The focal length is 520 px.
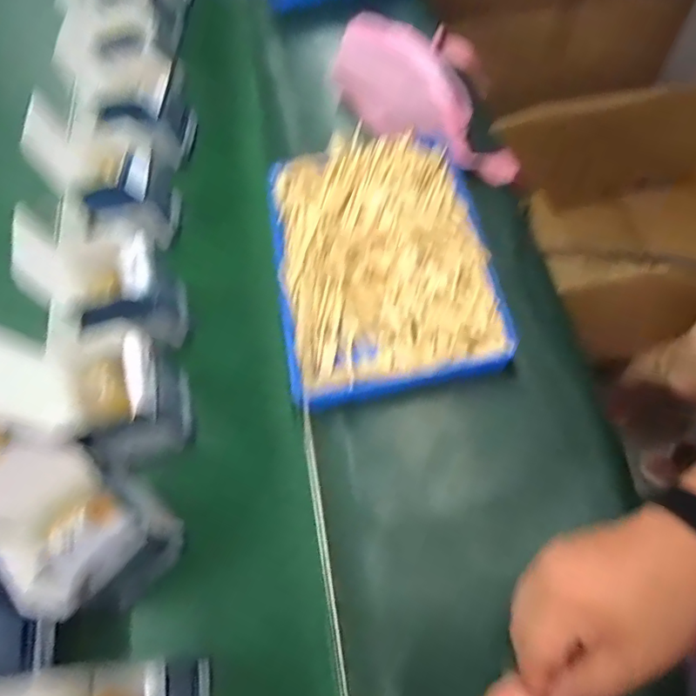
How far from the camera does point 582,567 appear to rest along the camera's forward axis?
0.974ft

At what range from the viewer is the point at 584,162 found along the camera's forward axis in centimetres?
104.2

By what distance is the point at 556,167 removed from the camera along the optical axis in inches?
42.13

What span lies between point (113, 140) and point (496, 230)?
467mm

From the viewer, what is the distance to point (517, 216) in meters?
0.657

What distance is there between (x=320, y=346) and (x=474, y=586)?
309mm

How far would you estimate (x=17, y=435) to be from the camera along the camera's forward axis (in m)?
0.454

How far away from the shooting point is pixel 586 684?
0.928ft

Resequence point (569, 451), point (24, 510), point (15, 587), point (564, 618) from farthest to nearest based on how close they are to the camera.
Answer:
1. point (569, 451)
2. point (24, 510)
3. point (15, 587)
4. point (564, 618)

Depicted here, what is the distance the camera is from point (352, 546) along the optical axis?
57.0 centimetres

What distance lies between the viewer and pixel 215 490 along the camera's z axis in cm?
60.7

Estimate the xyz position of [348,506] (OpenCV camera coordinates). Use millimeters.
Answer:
(2, 175, 585)

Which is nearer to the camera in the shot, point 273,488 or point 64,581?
point 64,581

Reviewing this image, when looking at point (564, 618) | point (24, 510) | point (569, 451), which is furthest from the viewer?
point (569, 451)

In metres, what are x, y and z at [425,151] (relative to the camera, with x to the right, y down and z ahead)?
(0.097, -0.245, 0.639)

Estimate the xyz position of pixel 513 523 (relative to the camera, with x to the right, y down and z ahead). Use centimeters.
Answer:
(18.9, 20.0, 58.9)

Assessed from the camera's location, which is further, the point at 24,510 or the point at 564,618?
the point at 24,510

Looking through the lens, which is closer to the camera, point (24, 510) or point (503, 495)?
point (24, 510)

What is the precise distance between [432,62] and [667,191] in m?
0.663

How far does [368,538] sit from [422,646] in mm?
115

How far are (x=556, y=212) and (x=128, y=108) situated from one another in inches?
35.40

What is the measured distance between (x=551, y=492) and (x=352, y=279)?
0.334m

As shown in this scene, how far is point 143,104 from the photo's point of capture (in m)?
0.686
